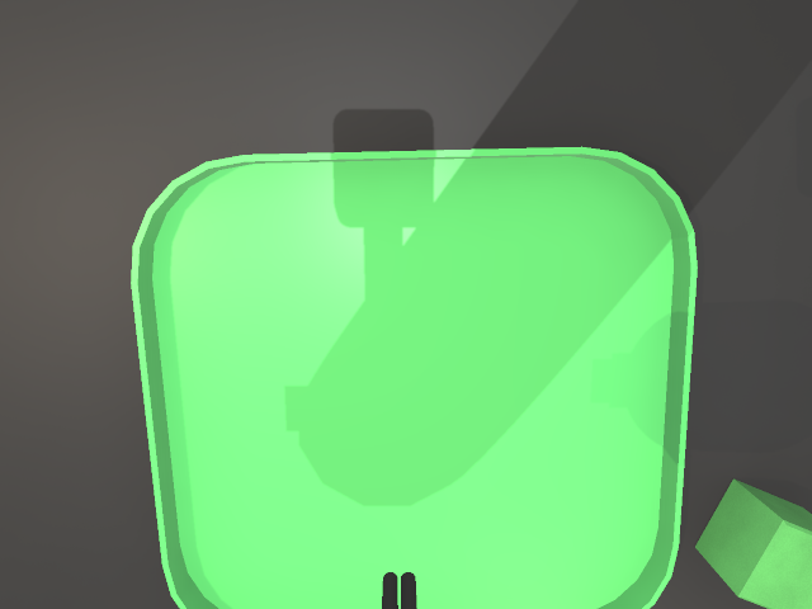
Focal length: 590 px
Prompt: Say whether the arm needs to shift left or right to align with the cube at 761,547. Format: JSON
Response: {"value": "right"}

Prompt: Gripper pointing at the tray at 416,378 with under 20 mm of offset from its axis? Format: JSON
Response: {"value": true}

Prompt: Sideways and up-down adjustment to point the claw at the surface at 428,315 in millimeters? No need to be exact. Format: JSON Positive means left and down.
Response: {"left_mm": -15, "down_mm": -34}

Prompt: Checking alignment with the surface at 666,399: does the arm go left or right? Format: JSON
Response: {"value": "right"}

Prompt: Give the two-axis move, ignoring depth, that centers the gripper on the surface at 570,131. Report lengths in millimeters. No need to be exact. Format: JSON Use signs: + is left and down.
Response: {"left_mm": -82, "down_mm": -122}

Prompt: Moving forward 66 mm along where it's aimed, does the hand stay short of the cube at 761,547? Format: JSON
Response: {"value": true}

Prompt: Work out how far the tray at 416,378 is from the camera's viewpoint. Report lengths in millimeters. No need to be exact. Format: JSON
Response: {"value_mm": 298}

